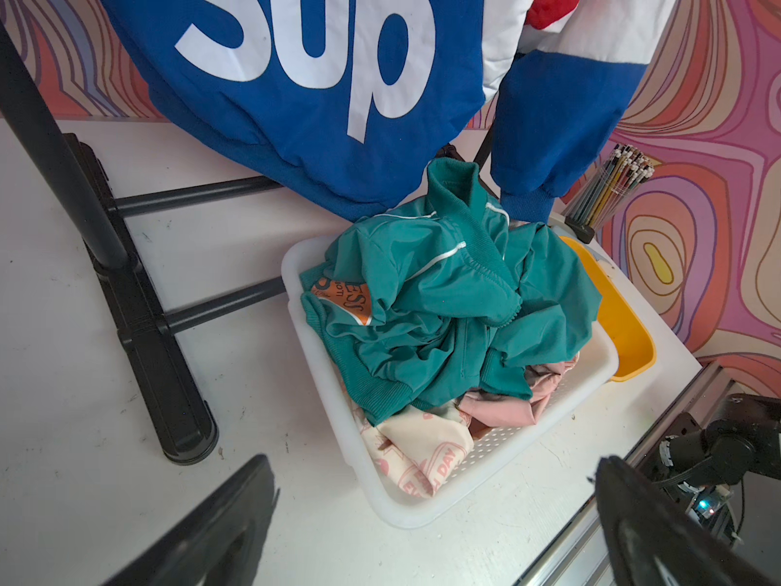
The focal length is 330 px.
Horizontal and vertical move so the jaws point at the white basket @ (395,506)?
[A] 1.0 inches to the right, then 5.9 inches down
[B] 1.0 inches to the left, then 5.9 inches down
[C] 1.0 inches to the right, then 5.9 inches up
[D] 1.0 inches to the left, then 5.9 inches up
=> B
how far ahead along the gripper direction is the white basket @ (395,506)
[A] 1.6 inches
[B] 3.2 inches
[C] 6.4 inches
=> B
